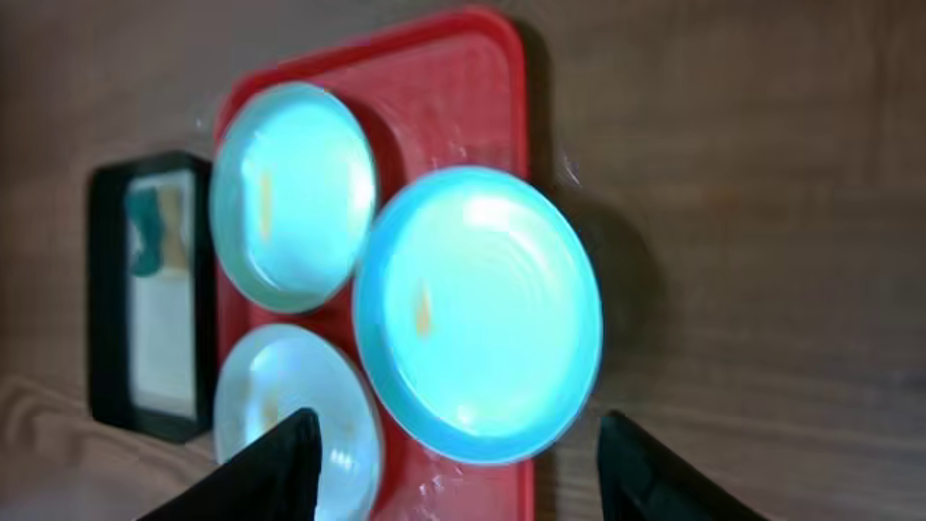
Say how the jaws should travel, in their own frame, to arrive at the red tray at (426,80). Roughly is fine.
left by 26 mm, up by 48 mm and forward by 293 mm
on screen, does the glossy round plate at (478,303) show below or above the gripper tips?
above
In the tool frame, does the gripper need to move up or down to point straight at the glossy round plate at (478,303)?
down
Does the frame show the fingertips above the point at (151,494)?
yes
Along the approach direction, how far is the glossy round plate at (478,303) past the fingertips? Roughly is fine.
203 mm
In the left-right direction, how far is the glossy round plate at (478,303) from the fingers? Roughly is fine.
right by 12 mm
